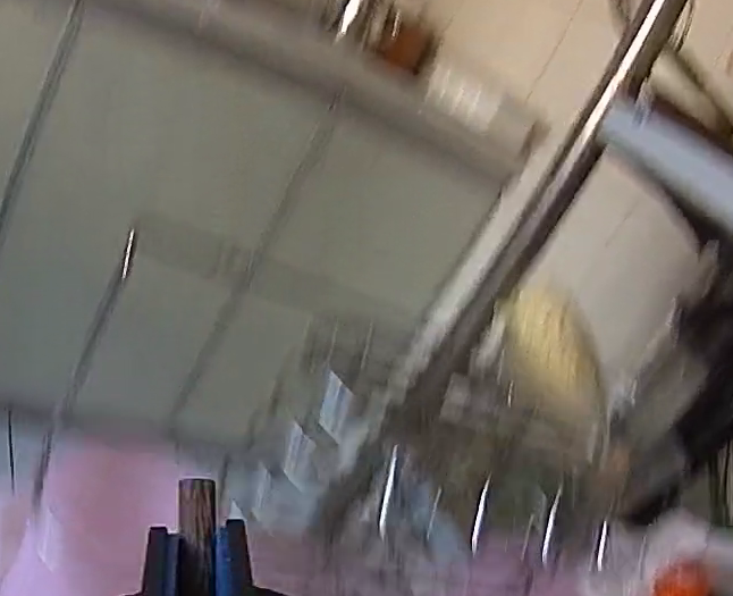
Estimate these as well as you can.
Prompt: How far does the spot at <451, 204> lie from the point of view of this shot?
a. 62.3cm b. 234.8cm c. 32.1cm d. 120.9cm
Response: d.

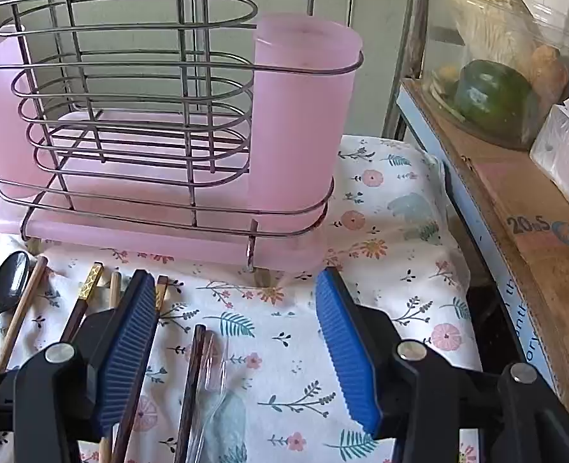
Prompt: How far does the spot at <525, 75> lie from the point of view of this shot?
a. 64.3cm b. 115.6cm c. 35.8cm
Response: c.

